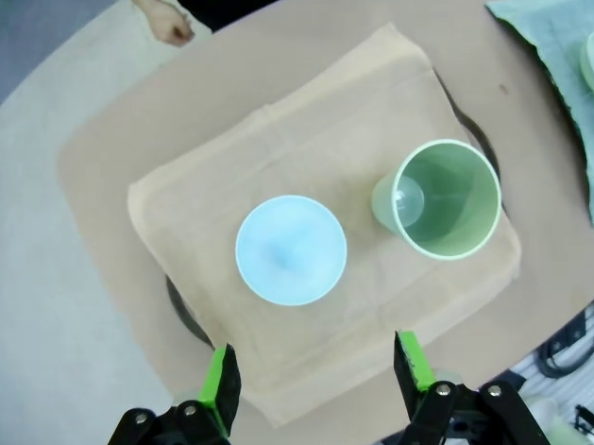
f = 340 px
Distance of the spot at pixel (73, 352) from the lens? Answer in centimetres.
114.7

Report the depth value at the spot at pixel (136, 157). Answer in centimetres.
37.0

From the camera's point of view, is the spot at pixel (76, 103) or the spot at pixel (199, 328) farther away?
spot at pixel (76, 103)

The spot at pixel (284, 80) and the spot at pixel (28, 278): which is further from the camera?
spot at pixel (28, 278)

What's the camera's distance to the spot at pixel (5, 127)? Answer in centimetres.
108.3

